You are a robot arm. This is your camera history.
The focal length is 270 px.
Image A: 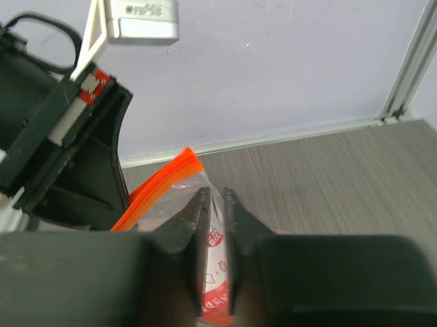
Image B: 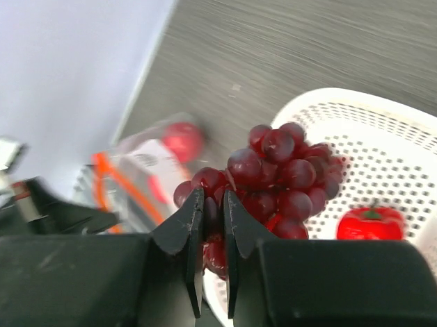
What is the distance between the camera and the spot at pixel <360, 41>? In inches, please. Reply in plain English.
The camera is separated from the spot at pixel <360, 41> by 15.5 in.
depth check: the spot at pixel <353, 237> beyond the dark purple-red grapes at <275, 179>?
yes
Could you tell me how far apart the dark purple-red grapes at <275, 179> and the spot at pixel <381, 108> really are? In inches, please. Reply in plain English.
The straight-line distance between the dark purple-red grapes at <275, 179> and the spot at pixel <381, 108> is 8.7 in.
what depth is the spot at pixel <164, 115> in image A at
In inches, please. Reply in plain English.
Looking through the camera, the spot at pixel <164, 115> in image A is about 20.7 in away.
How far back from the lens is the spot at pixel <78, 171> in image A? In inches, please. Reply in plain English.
The estimated depth of the spot at pixel <78, 171> in image A from the camera is 7.2 in.
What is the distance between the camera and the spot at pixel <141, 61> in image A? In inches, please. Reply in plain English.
From the lens, the spot at pixel <141, 61> in image A is about 17.5 in away.
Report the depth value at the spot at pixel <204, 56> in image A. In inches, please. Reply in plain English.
The distance between the lens and the spot at pixel <204, 56> in image A is 17.7 in.
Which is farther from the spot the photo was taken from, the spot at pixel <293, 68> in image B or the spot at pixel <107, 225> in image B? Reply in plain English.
Given the spot at pixel <293, 68> in image B and the spot at pixel <107, 225> in image B, the farther one from the lens is the spot at pixel <293, 68> in image B.
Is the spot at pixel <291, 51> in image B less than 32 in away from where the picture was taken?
yes
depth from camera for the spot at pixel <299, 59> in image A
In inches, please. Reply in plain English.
The distance from the camera to the spot at pixel <299, 59> in image A is 18.6 in.
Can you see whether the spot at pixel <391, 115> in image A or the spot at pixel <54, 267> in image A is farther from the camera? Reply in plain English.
Comparing the spot at pixel <54, 267> in image A and the spot at pixel <391, 115> in image A, the more distant object is the spot at pixel <391, 115> in image A.
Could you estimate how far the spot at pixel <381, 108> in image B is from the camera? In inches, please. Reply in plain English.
Relative to the camera, the spot at pixel <381, 108> in image B sits at a depth of 12.1 in.
